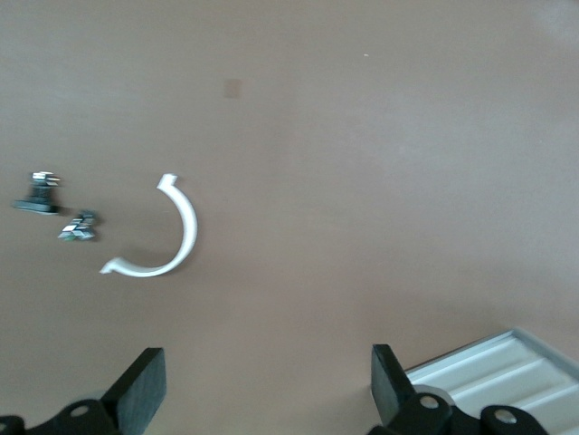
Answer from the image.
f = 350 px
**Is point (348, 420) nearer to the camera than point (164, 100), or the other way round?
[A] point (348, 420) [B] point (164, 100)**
B

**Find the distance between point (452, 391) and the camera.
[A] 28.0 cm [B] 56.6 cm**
B

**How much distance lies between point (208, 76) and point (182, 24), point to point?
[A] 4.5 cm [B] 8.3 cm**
B

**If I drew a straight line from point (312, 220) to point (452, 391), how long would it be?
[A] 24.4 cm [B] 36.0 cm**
B

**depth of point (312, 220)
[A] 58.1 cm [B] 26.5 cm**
A

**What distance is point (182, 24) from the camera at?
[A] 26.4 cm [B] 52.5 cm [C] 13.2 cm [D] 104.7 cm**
B

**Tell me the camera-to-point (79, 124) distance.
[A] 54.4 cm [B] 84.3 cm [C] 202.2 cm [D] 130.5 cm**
A

